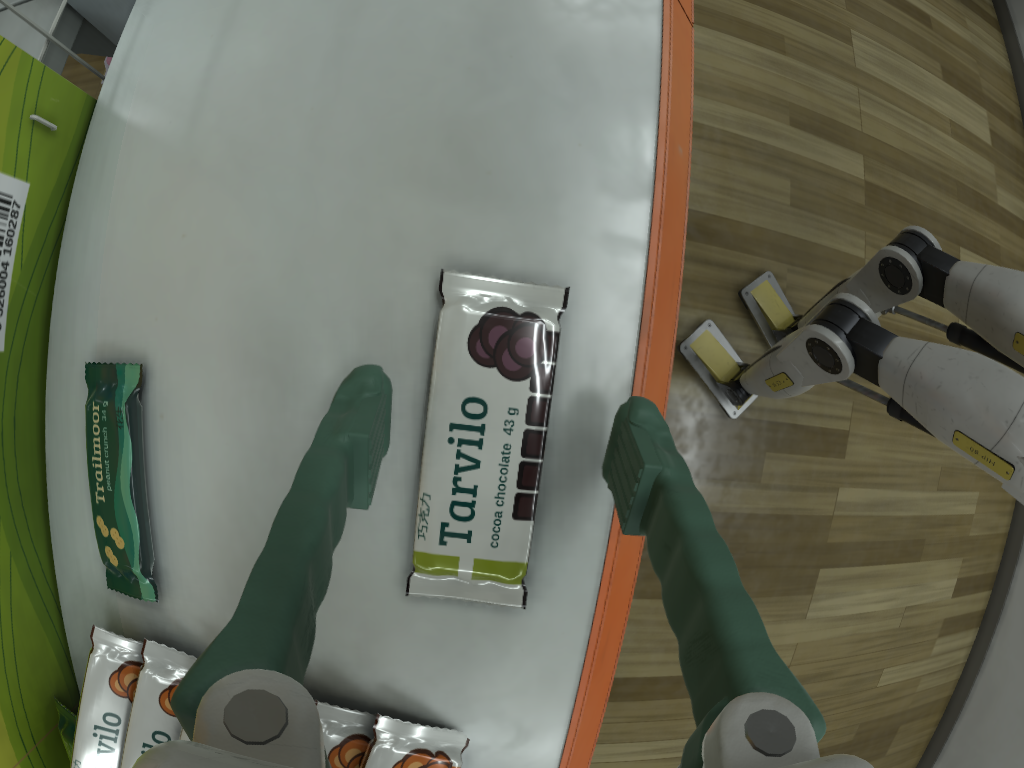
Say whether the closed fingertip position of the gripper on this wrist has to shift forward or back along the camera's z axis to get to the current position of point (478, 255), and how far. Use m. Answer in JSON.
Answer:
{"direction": "forward", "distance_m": 0.024}

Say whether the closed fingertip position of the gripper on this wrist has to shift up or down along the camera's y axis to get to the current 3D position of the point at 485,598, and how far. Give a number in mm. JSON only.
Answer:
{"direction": "down", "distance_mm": 72}

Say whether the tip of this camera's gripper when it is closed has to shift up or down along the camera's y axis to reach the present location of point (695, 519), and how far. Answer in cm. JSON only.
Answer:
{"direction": "down", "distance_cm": 1.9}

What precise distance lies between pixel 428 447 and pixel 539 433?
0.137 feet

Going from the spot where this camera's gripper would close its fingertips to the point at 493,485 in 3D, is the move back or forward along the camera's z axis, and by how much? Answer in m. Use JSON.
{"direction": "forward", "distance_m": 0.021}

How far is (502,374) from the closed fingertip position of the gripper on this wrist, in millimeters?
26

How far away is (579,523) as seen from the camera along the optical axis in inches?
8.25

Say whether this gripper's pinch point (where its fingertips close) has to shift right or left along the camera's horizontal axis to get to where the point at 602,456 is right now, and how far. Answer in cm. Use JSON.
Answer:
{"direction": "right", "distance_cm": 4.0}

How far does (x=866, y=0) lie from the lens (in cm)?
115.3

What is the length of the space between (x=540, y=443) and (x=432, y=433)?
0.133 feet

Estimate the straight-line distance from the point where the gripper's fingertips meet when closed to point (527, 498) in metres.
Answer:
0.038

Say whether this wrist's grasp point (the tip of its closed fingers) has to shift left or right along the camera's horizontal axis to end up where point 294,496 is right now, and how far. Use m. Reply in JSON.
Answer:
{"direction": "left", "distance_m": 0.044}

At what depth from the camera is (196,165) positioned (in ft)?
0.616

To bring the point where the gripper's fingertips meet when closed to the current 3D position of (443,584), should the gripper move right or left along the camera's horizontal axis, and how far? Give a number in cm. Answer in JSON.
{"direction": "left", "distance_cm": 2.4}

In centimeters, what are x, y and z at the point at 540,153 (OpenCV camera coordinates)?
(1.2, -9.3, 20.0)

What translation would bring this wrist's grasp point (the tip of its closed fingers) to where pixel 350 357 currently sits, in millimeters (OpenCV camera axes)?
(-59, -25, 22)

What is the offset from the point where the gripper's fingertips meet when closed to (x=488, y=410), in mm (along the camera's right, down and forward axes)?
(-5, -5, 19)

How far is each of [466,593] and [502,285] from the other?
12.3 cm

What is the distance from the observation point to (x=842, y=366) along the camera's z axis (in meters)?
0.624

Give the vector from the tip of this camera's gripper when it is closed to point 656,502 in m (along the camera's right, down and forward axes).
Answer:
(0.044, 0.018, -0.035)
